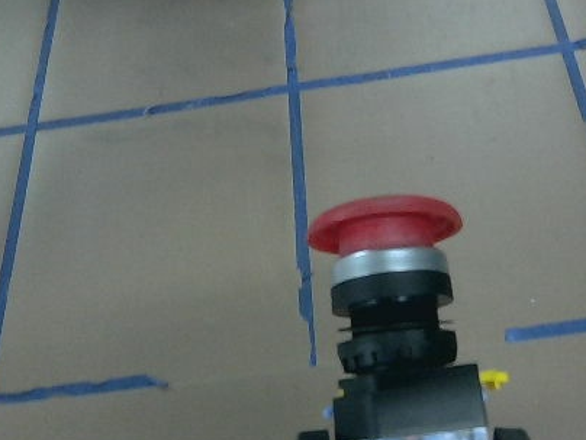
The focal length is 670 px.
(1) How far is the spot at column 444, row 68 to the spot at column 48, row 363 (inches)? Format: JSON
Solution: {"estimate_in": 16.1}
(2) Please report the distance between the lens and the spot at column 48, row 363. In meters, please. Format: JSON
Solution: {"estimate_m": 0.521}
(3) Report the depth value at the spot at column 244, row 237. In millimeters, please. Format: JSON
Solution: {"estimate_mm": 546}
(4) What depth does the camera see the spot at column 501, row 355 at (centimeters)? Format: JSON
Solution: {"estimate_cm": 45.8}
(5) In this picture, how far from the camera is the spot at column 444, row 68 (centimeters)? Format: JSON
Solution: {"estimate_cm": 59.9}
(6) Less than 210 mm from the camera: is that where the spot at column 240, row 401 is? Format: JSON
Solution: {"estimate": false}
